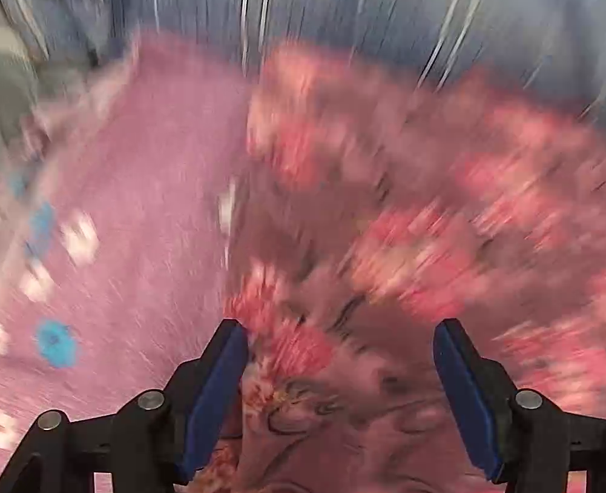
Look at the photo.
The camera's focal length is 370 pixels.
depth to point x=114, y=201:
18.0 centimetres
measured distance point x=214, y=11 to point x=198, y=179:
14.0 centimetres
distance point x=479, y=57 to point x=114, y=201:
27.0 centimetres
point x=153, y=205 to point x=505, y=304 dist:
18.3 centimetres
